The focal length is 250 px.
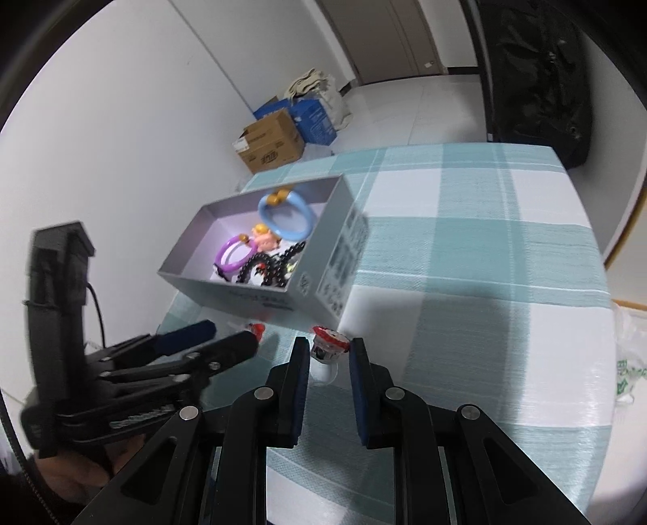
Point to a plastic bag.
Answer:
(626, 363)

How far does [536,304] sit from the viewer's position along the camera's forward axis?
0.116 meters

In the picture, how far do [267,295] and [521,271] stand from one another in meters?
0.163

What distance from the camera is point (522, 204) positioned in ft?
0.510

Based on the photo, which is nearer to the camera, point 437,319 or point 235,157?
point 437,319

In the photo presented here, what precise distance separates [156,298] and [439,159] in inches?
41.82

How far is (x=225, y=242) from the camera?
0.931ft

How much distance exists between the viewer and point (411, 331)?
0.147m

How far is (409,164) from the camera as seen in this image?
0.796 ft

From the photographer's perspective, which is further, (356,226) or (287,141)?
(287,141)

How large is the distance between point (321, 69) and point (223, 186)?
1.445 meters

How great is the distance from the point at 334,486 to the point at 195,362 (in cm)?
10.7

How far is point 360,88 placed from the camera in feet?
5.920

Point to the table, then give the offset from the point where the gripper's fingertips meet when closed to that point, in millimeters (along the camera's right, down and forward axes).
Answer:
(485, 250), offset (110, -58, 24)

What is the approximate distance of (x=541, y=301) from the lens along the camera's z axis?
11.5 centimetres

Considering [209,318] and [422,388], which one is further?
[209,318]

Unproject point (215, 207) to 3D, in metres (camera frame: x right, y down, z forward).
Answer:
(-0.126, -0.081, 0.247)

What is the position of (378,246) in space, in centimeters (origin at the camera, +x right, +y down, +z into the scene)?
(3.9, -2.8, 19.7)

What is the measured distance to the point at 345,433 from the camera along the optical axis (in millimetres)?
127

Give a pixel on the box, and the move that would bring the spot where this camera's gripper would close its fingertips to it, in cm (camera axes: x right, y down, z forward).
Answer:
(259, 294), offset (-4.1, -2.8, 0.8)
